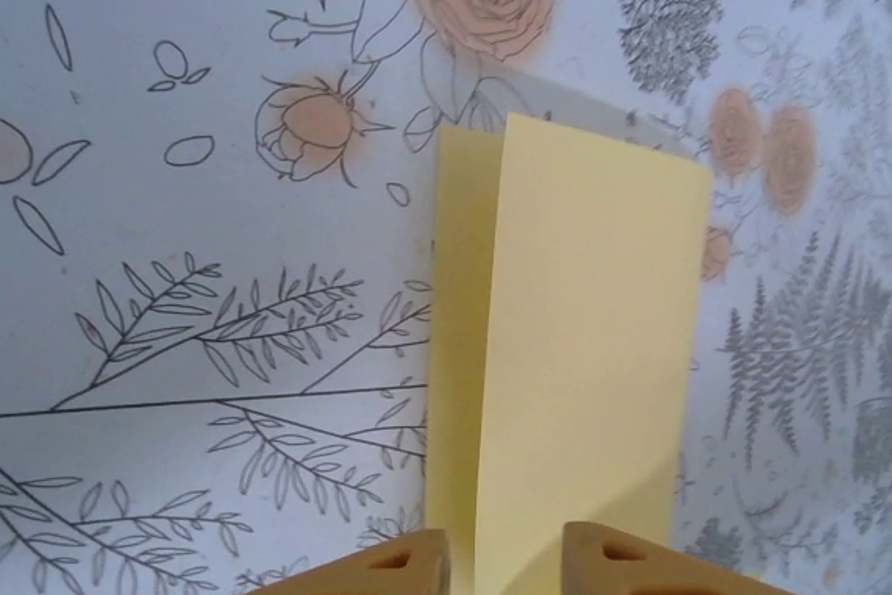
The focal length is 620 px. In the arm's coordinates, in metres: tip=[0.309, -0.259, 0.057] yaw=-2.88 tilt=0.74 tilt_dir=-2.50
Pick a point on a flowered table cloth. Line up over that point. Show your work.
Flowered table cloth: at (224, 116)
Going straight down, the gripper lands at: (356, 461)
Offset right in the picture ≈ -0.021 m
Offset up in the picture ≈ 0.069 m
Picture right, in the arm's axes = (cos(yaw), sin(yaw)) = (cos(-2.88), sin(-2.88)) = (-0.966, -0.259)
Picture up, in the arm's axes = (-sin(yaw), cos(yaw)) = (0.259, -0.966)
Move = offset right × picture right + offset up × picture up = -0.021 × (-0.966, -0.259) + 0.069 × (0.259, -0.966) = (0.038, -0.061) m
Goal = tip + move = (0.309, -0.259) + (0.038, -0.061) = (0.347, -0.320) m
Distance to move = √(0.038² + (-0.061)²) = 0.072 m
Lined up already (within 0.02 m)? 0.072 ≥ 0.02, so no
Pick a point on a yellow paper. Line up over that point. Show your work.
Yellow paper: at (570, 236)
Going straight down, the gripper lands at: (356, 461)
Offset right in the picture ≈ 0.050 m
Offset up in the picture ≈ 0.046 m
Picture right, in the arm's axes = (cos(yaw), sin(yaw)) = (cos(-2.88), sin(-2.88)) = (-0.966, -0.259)
Picture up, in the arm's axes = (-sin(yaw), cos(yaw)) = (0.259, -0.966)
Move = offset right × picture right + offset up × picture up = 0.050 × (-0.966, -0.259) + 0.046 × (0.259, -0.966) = (-0.036, -0.057) m
Goal = tip + move = (0.309, -0.259) + (-0.036, -0.057) = (0.273, -0.316) m
Distance to move = √((-0.036)² + (-0.057)²) = 0.067 m
Lined up already (within 0.02 m)? 0.067 ≥ 0.02, so no
